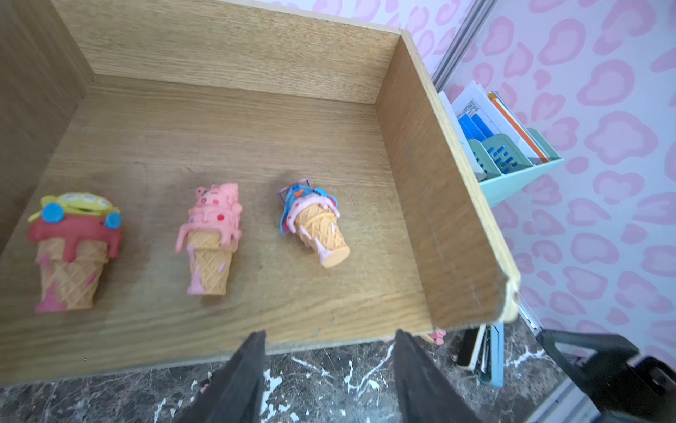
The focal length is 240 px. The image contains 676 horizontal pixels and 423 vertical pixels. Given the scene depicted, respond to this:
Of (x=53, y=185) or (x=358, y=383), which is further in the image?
(x=358, y=383)

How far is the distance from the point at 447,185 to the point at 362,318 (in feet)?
0.38

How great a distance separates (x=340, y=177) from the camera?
0.794ft

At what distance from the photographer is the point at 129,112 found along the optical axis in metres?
0.23

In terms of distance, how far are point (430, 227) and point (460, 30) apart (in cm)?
63.3

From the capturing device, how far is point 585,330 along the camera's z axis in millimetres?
550

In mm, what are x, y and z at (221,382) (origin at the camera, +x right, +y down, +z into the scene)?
(-31, 46, 68)

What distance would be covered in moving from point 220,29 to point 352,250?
224 millimetres

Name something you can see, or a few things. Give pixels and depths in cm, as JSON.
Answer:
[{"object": "top tier", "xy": [256, 139], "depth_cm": 24.2}]

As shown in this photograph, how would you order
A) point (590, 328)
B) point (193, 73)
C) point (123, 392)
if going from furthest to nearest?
point (590, 328) > point (123, 392) > point (193, 73)

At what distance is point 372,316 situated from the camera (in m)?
0.19

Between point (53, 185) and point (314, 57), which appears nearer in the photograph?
point (53, 185)

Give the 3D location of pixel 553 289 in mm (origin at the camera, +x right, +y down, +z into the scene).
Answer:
(556, 183, 588)

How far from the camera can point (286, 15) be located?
217 mm

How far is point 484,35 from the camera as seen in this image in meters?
0.58

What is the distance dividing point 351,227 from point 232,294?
0.361ft

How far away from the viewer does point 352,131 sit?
0.28 meters

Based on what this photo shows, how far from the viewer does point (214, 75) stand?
252mm
